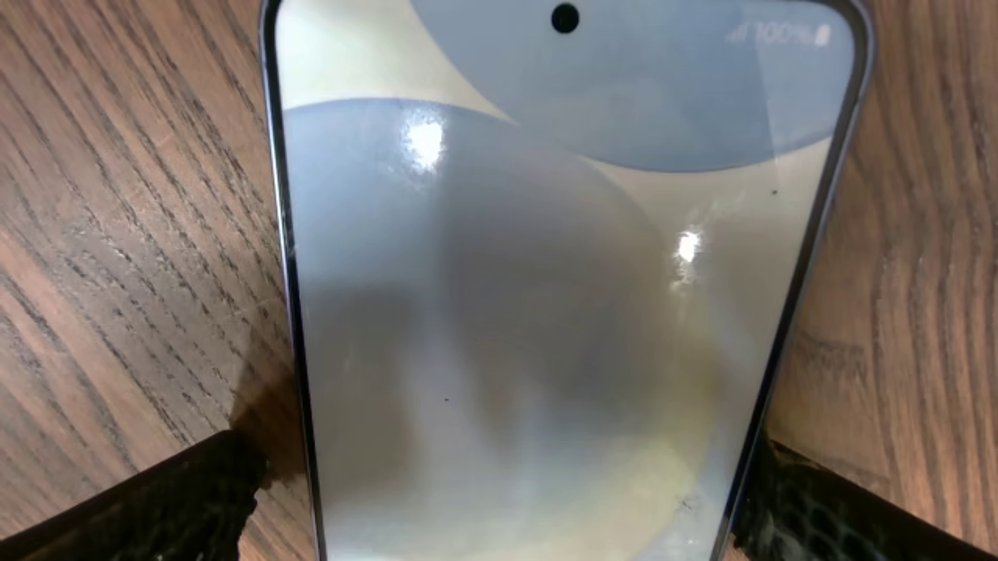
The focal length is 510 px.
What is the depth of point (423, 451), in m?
0.086
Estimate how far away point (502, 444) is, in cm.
8.5
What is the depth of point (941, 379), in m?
0.089
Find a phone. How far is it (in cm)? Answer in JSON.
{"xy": [555, 162], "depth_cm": 6.9}
